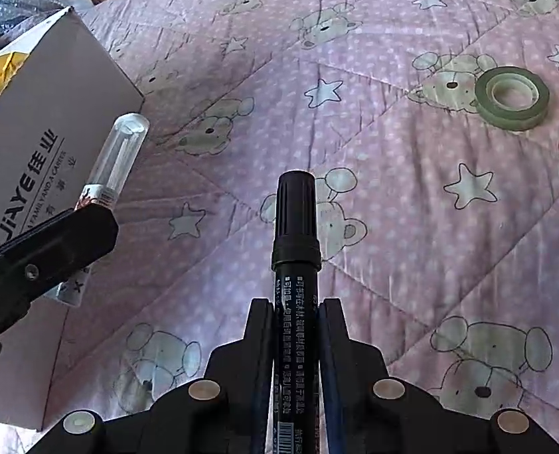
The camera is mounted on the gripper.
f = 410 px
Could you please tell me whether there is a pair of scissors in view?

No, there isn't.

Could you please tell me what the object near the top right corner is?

It is a green ring, like a roll of tape.

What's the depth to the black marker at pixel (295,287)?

124 millimeters.

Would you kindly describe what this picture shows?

A black pen-like object is between dark gripper fingers above a pale purple quilted cloth with teddy bears and stars, with a green ring at the upper right and a clear tube and a box at the left.

